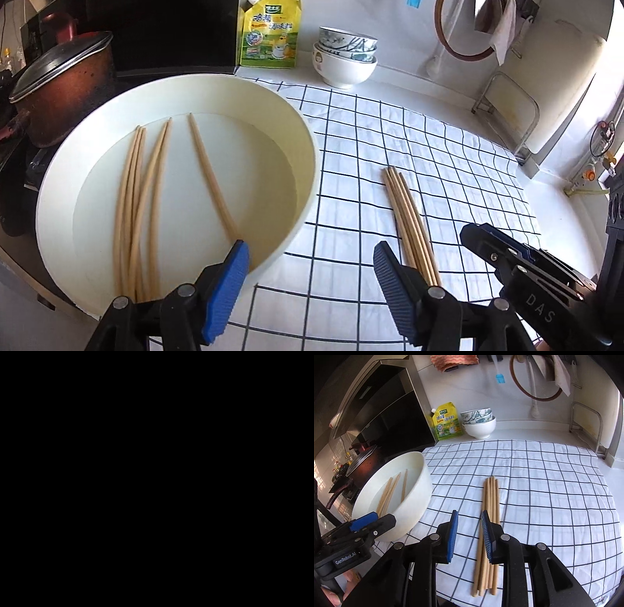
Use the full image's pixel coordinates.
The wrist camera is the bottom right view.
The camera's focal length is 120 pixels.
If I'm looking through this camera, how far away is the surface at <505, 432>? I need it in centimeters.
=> 45cm.
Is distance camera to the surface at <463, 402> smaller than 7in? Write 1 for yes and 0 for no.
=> 0
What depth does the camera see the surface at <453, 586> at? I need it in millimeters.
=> 140mm.
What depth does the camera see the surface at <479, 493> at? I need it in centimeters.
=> 26cm.
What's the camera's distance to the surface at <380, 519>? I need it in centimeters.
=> 11cm.
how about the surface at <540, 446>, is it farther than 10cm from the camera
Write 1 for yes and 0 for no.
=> 1
